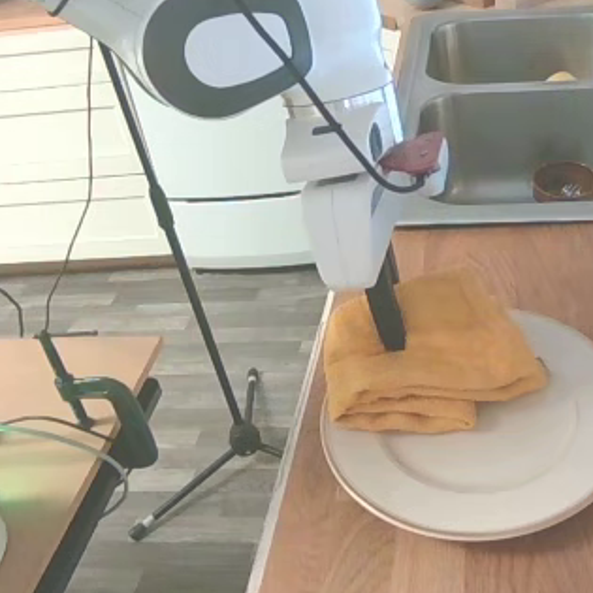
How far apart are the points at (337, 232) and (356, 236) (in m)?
0.013
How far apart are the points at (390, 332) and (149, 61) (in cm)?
29.3
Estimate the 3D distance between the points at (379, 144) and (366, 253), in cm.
8.0
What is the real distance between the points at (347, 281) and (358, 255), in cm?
2.2
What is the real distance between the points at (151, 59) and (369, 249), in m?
0.188
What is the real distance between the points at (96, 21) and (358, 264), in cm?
27.4
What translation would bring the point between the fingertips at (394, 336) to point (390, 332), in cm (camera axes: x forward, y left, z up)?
-1.1, 0.3, 0.5
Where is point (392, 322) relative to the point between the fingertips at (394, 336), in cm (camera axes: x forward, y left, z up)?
-1.7, 0.1, 1.4
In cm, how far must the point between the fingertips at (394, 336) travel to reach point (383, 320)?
2.5
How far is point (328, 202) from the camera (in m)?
0.500
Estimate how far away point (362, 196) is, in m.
0.497
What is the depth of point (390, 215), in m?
0.604
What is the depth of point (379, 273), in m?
0.595
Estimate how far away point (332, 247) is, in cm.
50.4
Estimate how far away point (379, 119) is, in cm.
52.8
